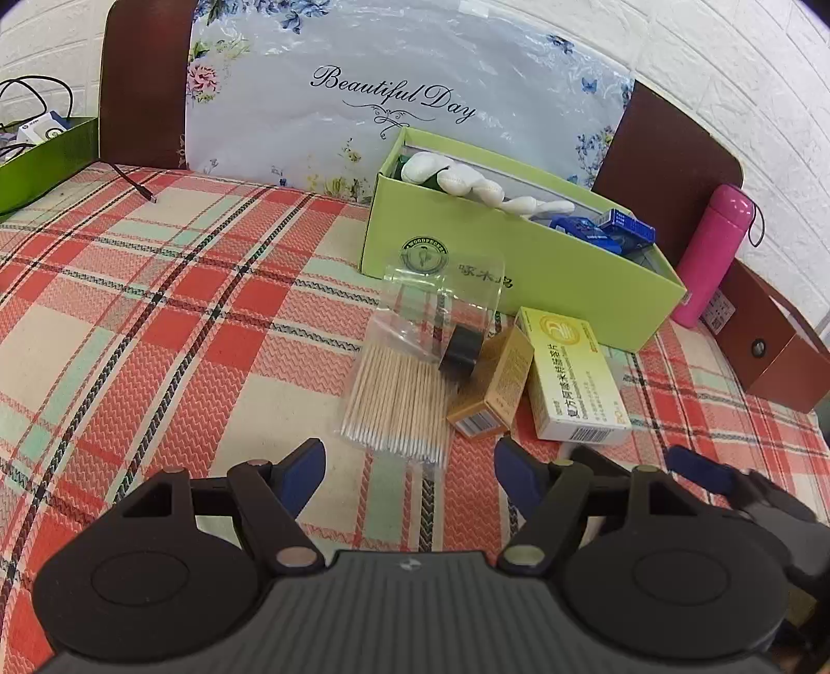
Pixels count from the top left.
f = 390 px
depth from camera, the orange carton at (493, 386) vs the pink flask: closer
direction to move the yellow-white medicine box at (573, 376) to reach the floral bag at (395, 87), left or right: left
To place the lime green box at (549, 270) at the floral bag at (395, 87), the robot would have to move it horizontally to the left in the image.
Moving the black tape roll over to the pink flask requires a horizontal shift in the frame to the right.
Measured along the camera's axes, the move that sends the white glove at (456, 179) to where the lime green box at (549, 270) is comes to 7.8 cm to the right, 5.3 cm down and 4.3 cm forward.
